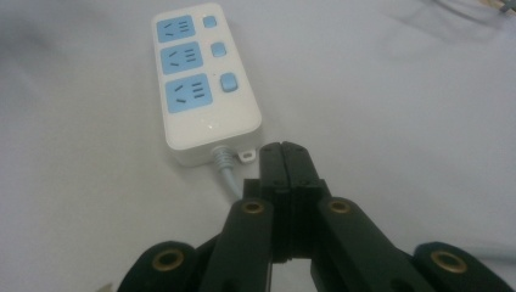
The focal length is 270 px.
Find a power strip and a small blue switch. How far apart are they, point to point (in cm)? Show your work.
Power strip: at (212, 116), depth ≈ 19.5 cm
Small blue switch: at (228, 79), depth ≈ 21.0 cm
Difference in the image plane ≈ 3.2 cm
Depth difference = 21.0 - 19.5 = 1.5 cm
Straight-line distance = √(difference in the image plane² + depth difference²) = √(3.2² + 1.5²) = 3.5 cm
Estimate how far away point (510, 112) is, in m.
0.220
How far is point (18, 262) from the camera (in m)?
0.177
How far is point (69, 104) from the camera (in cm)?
24.6
